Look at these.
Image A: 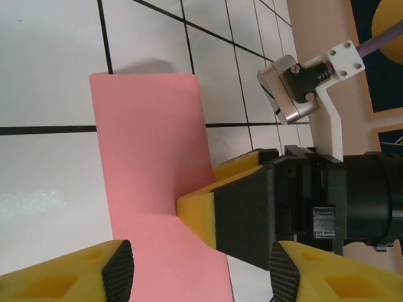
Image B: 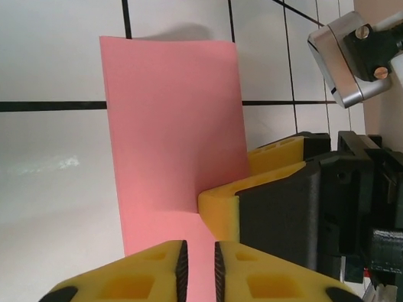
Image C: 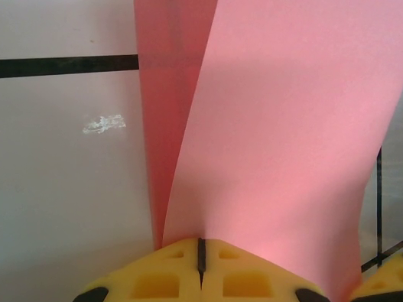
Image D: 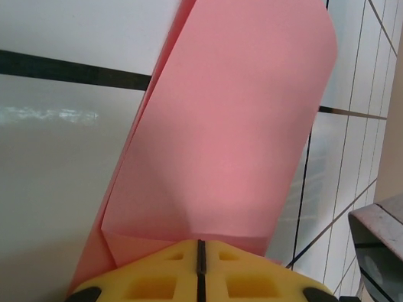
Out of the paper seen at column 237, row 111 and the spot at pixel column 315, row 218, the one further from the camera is the spot at pixel column 315, row 218.
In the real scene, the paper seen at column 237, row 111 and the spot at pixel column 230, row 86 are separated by 1.1 cm, point to point.
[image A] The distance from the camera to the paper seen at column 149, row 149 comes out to 20.9 cm.
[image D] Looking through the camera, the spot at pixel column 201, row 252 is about 8.2 cm away.
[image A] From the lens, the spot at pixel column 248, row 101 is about 37.5 cm away.
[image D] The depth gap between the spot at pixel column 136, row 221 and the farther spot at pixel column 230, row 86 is 2.5 cm.
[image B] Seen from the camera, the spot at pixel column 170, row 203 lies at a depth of 17.4 cm.
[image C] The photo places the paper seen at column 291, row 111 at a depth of 10.2 cm.
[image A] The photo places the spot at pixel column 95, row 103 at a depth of 18.3 cm.
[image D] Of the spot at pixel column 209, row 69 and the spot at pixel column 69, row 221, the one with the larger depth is the spot at pixel column 209, row 69.
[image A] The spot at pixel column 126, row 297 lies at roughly 9.0 cm from the camera.
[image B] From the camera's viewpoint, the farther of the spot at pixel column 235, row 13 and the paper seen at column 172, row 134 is the spot at pixel column 235, row 13.
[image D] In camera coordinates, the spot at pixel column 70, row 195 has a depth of 6.5 cm.
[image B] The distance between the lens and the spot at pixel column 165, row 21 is 17.7 cm.
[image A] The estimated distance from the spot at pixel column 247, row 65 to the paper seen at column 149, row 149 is 23.3 cm.
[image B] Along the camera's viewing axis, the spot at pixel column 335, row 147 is 40.9 cm out.
